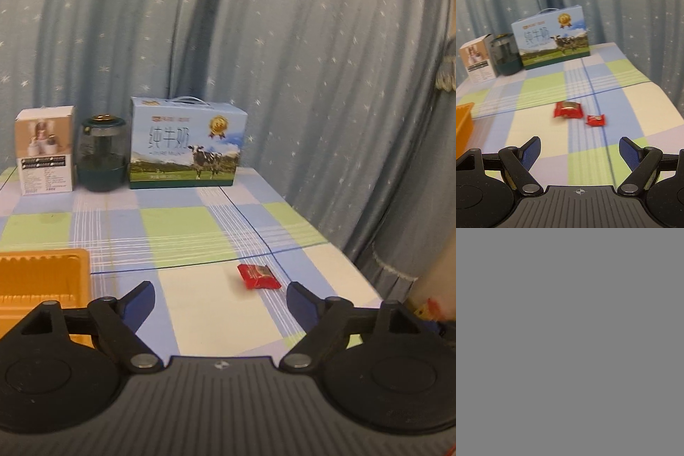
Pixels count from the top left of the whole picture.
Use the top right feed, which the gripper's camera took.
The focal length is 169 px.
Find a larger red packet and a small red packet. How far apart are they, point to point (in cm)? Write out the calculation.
Larger red packet: pixel (568, 110), depth ≈ 37.0 cm
Small red packet: pixel (595, 120), depth ≈ 34.5 cm
Difference across the image ≈ 6.1 cm
Depth difference = 37.0 - 34.5 = 2.5 cm
Distance = √(difference across the image² + depth difference²) = √(6.1² + 2.5²) = 6.6 cm
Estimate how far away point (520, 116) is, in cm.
42.3
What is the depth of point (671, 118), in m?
0.323
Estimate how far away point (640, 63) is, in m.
0.913
